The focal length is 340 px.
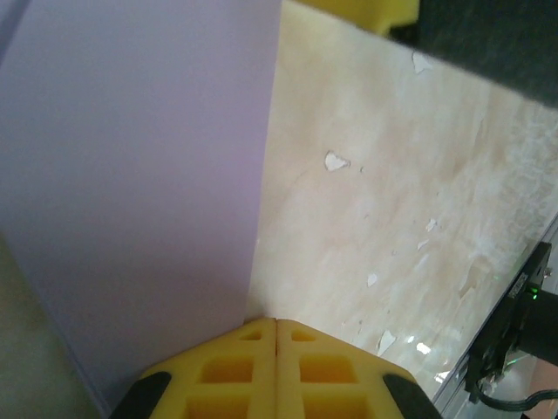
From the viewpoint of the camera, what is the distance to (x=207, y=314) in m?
0.078

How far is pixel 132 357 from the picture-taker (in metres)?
0.067

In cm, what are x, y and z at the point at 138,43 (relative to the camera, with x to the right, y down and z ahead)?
(-2.2, -2.8, 5.6)

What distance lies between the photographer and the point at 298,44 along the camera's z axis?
0.078 m

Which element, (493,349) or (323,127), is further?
(493,349)

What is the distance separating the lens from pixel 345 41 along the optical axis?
0.291 feet

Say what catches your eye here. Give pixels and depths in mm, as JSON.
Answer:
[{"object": "paper", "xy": [139, 192], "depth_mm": 61}, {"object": "green light", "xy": [534, 291], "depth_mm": 321}]

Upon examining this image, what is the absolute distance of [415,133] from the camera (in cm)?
12.6

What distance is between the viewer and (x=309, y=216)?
0.096 meters

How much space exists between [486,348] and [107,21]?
327 millimetres

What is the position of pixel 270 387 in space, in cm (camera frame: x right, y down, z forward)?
(0.0, 3.1, 6.0)

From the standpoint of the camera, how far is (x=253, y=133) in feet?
0.248

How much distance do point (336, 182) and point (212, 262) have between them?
0.045 meters

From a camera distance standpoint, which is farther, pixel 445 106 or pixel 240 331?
pixel 445 106

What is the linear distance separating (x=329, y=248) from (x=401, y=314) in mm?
76

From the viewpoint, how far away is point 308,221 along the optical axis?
9.6 cm

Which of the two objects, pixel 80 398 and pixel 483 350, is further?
pixel 483 350

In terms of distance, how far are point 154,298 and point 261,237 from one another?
0.029m
